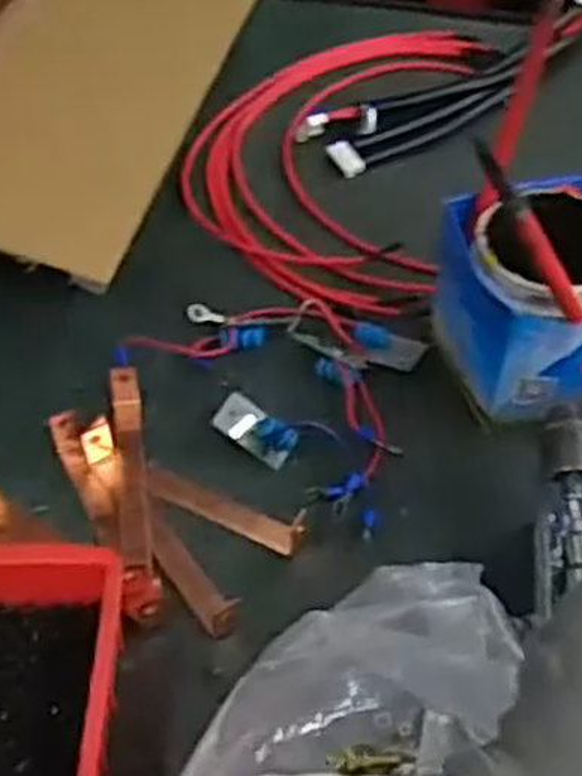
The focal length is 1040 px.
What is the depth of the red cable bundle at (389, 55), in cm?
76.9
